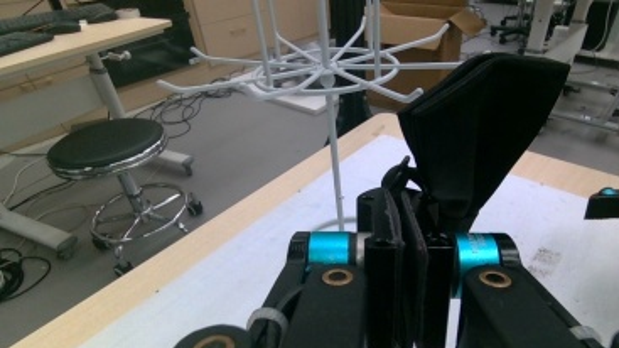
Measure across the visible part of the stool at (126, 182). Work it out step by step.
Actual size ~ 41.4 cm
Edges: (92, 123), (155, 232)
Size in the image = sqrt((155 - 92)**2 + (232 - 123)**2) = 126 px
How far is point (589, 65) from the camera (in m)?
2.808
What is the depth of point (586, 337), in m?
0.061
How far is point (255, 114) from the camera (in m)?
2.208
